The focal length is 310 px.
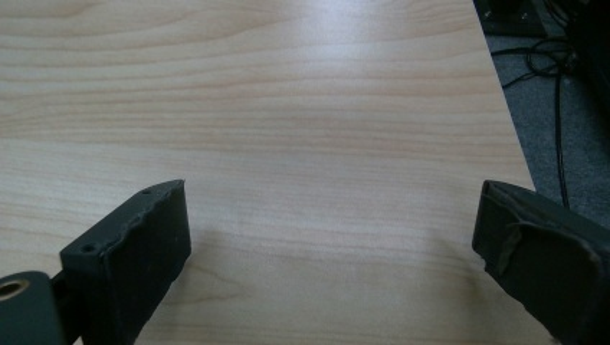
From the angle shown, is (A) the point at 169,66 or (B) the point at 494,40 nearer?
(A) the point at 169,66

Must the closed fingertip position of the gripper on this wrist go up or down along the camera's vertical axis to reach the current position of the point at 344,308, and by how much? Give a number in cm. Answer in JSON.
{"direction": "down", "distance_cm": 3.6}

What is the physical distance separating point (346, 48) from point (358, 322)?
120 mm

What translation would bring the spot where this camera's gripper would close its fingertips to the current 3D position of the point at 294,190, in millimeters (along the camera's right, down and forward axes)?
(-13, 0, 3)

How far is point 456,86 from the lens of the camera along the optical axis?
142mm

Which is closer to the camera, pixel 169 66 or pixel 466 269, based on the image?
pixel 466 269

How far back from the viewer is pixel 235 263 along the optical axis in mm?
102

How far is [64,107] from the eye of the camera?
12.9 centimetres

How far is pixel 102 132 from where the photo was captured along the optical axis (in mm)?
123

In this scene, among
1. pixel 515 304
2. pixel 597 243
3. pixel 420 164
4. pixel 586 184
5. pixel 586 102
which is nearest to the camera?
pixel 597 243

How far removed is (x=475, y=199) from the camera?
117 mm

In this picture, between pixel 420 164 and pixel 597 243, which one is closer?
pixel 597 243

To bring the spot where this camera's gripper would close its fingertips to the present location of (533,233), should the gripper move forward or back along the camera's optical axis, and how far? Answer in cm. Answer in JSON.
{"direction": "back", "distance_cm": 4.5}

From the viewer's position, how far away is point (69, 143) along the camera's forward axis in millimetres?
120

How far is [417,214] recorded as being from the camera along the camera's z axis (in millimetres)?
112

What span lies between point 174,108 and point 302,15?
3.28 inches

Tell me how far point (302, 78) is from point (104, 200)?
9.3 cm

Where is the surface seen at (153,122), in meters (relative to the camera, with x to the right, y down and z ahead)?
(-0.061, -0.020, 0.126)

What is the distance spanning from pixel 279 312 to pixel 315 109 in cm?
8.0

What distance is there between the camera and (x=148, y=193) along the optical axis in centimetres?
7.7

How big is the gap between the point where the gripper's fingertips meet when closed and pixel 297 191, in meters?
0.01

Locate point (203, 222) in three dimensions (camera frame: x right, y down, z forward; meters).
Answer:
(-0.035, 0.017, 0.108)

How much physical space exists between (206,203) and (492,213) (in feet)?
0.29

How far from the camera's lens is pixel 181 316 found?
0.09m

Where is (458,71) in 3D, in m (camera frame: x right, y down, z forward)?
(0.073, -0.048, 0.147)

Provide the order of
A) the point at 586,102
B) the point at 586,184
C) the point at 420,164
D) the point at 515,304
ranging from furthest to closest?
1. the point at 586,102
2. the point at 586,184
3. the point at 420,164
4. the point at 515,304

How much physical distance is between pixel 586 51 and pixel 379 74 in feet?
4.70
